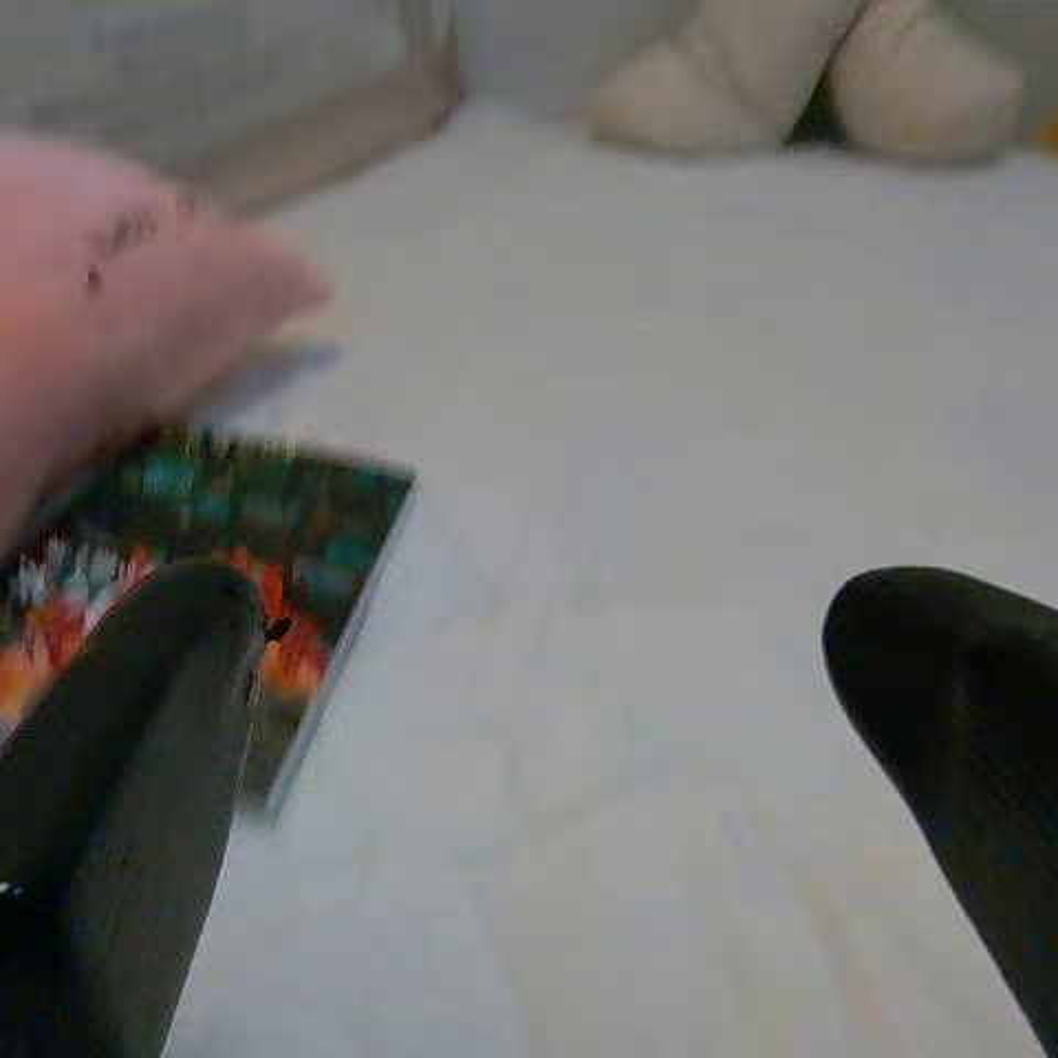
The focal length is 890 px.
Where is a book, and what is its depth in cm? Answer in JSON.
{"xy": [305, 519], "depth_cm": 40.3}
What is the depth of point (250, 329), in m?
0.487
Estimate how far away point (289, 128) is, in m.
0.885
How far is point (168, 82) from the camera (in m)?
0.755
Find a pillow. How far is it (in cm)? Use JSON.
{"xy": [922, 93], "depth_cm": 92.3}
